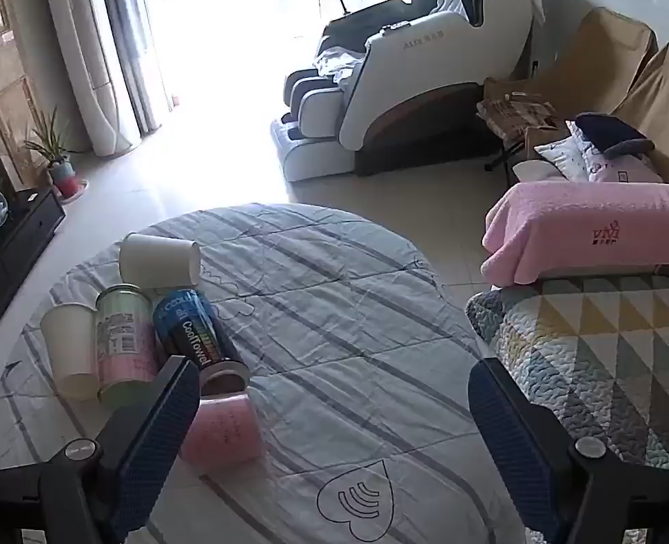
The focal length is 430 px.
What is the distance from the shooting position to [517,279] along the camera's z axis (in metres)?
0.88

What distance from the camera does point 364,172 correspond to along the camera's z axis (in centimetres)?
198.1

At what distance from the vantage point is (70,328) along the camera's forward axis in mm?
382

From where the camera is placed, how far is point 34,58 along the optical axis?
187.9 cm

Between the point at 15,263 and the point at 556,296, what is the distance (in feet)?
6.88

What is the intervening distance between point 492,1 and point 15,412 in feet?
6.74

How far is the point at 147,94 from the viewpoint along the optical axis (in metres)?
2.57

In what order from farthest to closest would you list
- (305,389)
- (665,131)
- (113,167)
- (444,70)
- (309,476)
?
(113,167) → (444,70) → (665,131) → (305,389) → (309,476)

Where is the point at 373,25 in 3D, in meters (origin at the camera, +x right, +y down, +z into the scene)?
(0.210, -1.292, 1.968)

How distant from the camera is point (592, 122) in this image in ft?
3.68

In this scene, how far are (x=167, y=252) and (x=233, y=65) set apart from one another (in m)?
3.01

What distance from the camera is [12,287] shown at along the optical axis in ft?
5.07

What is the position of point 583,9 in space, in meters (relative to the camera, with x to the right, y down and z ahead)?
(1.263, -1.306, 1.566)

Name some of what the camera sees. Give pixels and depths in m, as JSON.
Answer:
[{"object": "blue-black can", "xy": [196, 333], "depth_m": 0.372}, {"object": "white paper cup", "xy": [71, 346], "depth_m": 0.370}, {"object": "green-pink can", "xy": [122, 344], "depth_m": 0.362}, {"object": "pink towel", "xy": [594, 230], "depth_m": 0.811}]

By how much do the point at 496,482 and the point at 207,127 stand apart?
9.135ft

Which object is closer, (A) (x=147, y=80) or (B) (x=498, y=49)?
(B) (x=498, y=49)

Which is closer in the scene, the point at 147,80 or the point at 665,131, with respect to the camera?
the point at 665,131

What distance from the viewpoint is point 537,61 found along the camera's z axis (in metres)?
2.25
